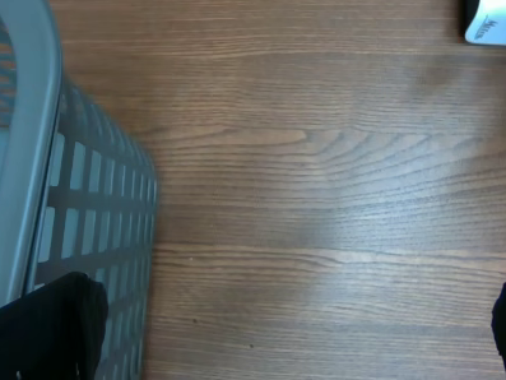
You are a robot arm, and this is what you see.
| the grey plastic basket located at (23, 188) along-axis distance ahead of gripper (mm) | 59 |
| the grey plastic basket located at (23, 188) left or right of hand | left |
